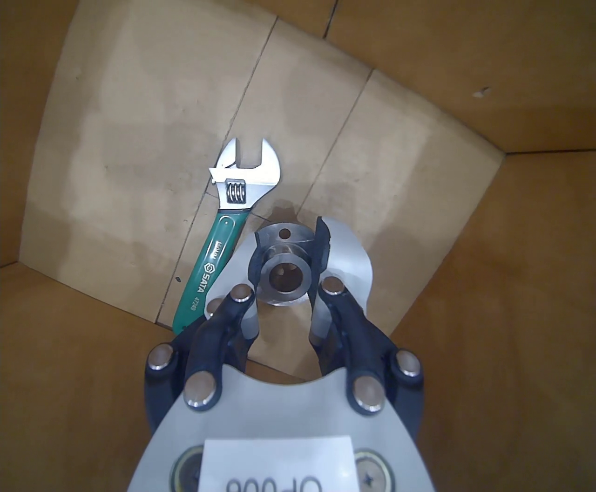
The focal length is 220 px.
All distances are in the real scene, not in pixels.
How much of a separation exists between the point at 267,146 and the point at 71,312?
0.565ft

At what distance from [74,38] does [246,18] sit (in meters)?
0.10

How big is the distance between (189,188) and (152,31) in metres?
0.09

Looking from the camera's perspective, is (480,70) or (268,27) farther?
(268,27)

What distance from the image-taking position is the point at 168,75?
0.414ft

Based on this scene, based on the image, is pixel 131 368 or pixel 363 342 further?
pixel 131 368

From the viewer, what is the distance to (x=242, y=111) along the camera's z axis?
0.13 meters

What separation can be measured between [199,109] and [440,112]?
15.2 centimetres

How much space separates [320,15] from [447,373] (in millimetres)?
210

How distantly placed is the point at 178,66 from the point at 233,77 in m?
0.03

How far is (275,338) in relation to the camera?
0.18 meters

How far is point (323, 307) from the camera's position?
0.276ft

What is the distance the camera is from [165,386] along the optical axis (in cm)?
6.1

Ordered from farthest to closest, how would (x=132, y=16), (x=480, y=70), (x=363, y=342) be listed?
1. (x=132, y=16)
2. (x=480, y=70)
3. (x=363, y=342)

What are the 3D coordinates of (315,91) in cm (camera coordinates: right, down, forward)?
(1.6, -8.7, 13.2)

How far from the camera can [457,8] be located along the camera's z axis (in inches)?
2.66

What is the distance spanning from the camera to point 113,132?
0.437 ft

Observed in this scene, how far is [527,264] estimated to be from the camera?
0.355 ft

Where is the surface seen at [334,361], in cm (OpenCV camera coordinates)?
(1.5, 4.4, 7.5)

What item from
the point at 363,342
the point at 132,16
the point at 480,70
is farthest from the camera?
the point at 132,16

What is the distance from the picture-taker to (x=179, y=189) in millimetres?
145

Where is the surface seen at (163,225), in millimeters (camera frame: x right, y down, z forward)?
(-86, -7, 151)

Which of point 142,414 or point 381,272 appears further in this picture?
point 381,272
